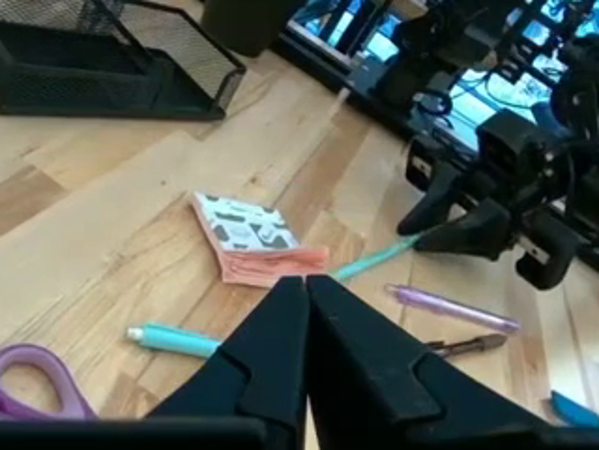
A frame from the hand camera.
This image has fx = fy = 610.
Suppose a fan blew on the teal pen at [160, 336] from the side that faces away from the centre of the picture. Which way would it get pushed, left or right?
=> right
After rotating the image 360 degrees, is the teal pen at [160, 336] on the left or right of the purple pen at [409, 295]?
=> left
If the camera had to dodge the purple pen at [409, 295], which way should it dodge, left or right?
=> left
